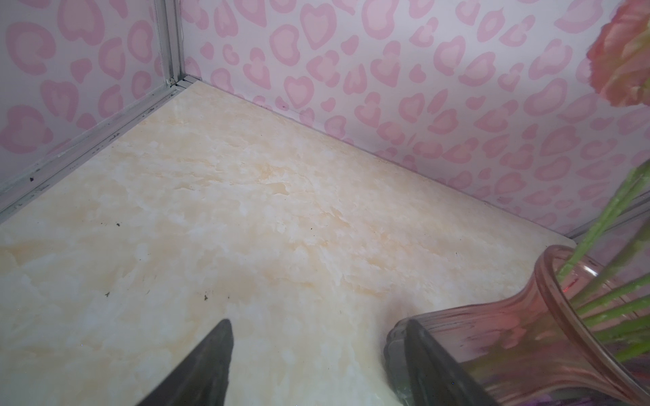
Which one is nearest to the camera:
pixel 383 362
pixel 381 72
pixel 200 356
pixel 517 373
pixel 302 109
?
pixel 200 356

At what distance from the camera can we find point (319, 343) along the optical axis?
28.1 centimetres

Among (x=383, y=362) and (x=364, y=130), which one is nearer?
(x=383, y=362)

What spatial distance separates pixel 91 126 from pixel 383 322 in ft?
1.923

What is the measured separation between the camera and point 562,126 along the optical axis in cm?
50.7

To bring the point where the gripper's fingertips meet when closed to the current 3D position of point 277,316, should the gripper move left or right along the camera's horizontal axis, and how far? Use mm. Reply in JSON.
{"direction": "left", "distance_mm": 48}

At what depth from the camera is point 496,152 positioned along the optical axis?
569 mm

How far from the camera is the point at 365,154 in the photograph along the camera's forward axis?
0.574 meters

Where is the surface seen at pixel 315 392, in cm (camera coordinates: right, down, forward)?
(-0.1, 19.4, 24.9)

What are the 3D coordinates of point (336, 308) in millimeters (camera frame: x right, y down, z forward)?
(28, 136, 313)

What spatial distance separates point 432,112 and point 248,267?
0.512 metres

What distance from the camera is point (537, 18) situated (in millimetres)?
404

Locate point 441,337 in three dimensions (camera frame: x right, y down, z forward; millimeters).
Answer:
(123, 123, 223)

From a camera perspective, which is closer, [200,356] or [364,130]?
[200,356]

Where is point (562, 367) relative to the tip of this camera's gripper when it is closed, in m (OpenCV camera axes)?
(0.171, 0.055, 0.063)

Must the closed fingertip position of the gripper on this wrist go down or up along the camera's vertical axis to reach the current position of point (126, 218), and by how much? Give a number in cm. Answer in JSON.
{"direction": "up", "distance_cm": 3.3}

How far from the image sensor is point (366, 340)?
30.0 cm

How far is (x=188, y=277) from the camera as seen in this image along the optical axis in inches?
10.94

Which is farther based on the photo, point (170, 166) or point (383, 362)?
point (170, 166)

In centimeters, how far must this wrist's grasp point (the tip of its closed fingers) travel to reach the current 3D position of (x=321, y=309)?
22.8

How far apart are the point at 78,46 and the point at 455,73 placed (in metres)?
0.671

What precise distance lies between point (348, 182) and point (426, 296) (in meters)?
0.244

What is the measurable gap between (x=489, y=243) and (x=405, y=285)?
293 millimetres

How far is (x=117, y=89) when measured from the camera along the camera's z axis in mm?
437

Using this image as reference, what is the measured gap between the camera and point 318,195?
435mm

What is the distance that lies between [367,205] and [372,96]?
0.248 m

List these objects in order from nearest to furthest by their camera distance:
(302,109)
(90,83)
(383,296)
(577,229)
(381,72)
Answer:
1. (383,296)
2. (90,83)
3. (381,72)
4. (302,109)
5. (577,229)
